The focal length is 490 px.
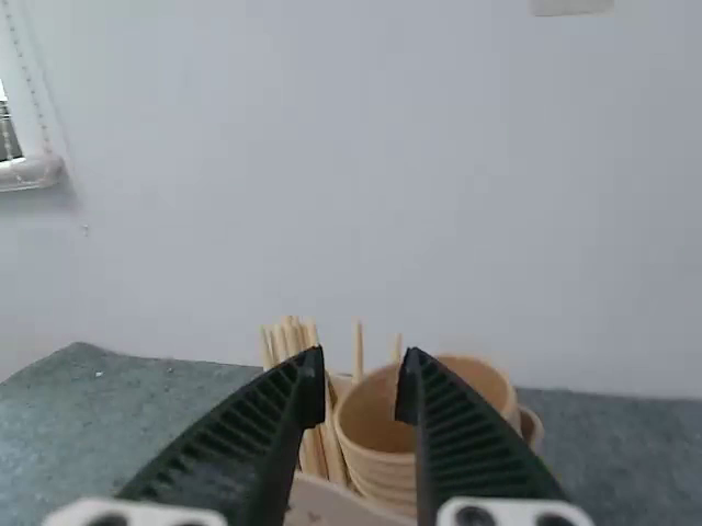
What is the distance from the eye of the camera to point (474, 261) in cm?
48.4

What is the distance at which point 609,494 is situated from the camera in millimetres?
352

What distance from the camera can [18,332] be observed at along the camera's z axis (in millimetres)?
816

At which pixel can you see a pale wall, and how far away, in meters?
(383, 164), 0.476 meters

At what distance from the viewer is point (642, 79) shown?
0.374 metres

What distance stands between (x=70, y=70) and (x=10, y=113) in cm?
13.6

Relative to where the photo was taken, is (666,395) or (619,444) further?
(666,395)

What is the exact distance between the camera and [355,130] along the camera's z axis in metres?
0.473

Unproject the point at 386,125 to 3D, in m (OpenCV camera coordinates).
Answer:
(0.022, -0.129, 0.459)

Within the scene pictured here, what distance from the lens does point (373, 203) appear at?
0.497 meters

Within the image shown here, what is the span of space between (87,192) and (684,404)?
698 mm

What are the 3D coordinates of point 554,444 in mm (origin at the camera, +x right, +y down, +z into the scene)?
(156, 147, 405)

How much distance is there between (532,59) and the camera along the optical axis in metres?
0.393

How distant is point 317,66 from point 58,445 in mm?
475

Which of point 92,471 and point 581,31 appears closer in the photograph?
point 581,31

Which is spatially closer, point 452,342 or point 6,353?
point 452,342

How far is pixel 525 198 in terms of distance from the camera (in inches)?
17.36

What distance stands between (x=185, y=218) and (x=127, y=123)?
0.407 feet
